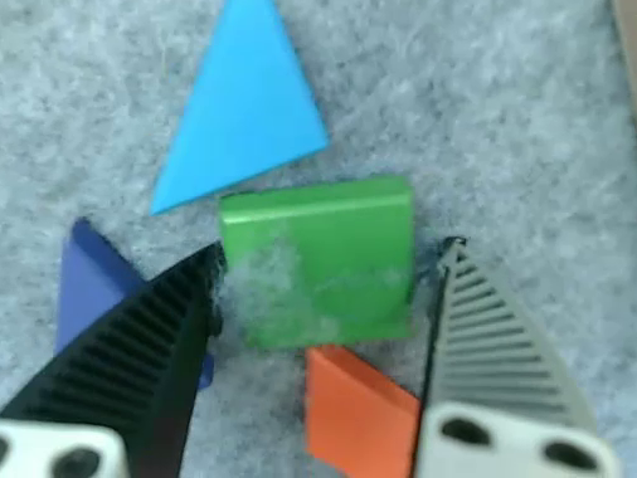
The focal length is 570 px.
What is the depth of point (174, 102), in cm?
9.9
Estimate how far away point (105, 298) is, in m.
0.109
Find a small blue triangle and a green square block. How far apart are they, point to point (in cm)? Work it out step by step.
Small blue triangle: at (252, 120), depth ≈ 9.1 cm
Green square block: at (343, 289), depth ≈ 10.3 cm
Difference across the image ≈ 3.4 cm
Depth difference = 10.3 − 9.1 = 1.2 cm
Straight-line distance = √(difference across the image² + depth difference²) = √(3.4² + 1.2²) = 3.6 cm
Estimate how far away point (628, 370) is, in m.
0.136
